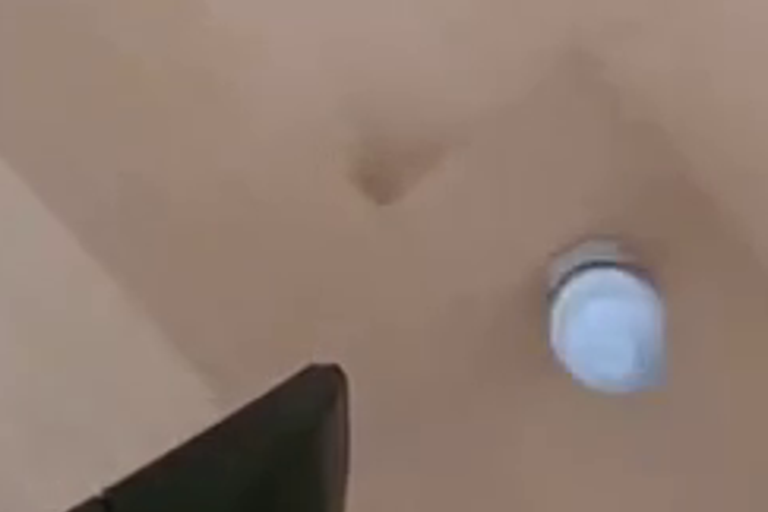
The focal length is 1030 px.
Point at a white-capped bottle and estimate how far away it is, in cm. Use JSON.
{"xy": [605, 327], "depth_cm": 15.3}
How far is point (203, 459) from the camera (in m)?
0.076
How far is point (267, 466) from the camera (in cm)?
7.8
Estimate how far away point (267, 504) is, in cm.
7.9
